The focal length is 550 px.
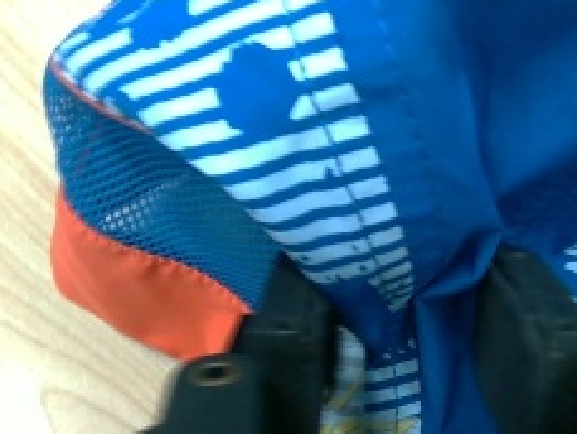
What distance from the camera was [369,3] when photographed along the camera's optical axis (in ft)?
0.22

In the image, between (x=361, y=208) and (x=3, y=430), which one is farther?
(x=3, y=430)

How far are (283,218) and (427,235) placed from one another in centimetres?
2.0

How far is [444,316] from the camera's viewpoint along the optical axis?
3.22 inches

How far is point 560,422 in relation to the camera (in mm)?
65

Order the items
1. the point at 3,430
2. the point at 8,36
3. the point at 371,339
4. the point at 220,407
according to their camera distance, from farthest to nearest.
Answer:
the point at 8,36
the point at 3,430
the point at 371,339
the point at 220,407

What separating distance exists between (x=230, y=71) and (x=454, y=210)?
0.112ft

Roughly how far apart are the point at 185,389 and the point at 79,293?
0.09 meters

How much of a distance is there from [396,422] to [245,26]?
6.1 centimetres

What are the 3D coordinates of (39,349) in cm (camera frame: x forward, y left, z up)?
(17.1, 7.4, -4.0)

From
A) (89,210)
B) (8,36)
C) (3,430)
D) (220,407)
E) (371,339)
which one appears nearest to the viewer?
(220,407)

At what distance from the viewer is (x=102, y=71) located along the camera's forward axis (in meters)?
0.08

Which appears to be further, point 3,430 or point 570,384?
point 3,430

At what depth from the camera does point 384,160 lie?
7.0cm

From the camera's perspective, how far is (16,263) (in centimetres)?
17.9

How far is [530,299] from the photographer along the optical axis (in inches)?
2.82

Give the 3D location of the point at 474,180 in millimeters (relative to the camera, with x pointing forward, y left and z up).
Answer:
(72, -25, 5)

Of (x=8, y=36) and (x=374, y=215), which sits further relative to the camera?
(x=8, y=36)

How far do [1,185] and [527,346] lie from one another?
17.2 cm

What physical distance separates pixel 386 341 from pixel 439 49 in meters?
0.04

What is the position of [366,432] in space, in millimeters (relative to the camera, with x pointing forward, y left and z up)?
(84, -12, -34)

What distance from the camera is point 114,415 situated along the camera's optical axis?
0.530 feet

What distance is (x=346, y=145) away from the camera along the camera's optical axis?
0.07 metres
